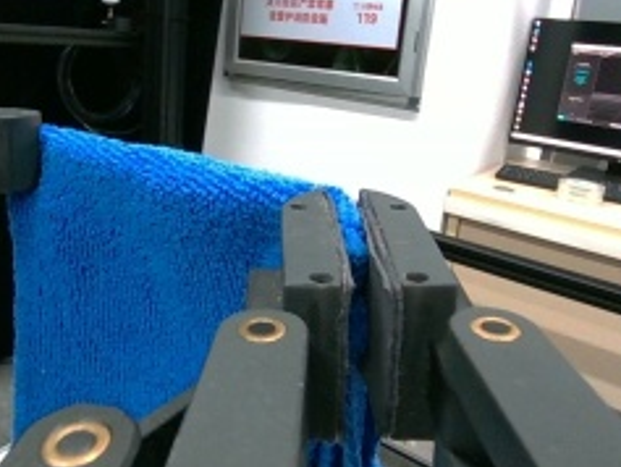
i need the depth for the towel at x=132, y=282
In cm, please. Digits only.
16.8
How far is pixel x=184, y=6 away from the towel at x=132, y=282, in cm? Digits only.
144.0
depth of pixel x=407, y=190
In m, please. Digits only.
1.458
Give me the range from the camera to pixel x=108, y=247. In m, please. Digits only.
0.171
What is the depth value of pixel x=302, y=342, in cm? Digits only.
6.9
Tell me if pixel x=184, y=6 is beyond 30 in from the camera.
Yes.
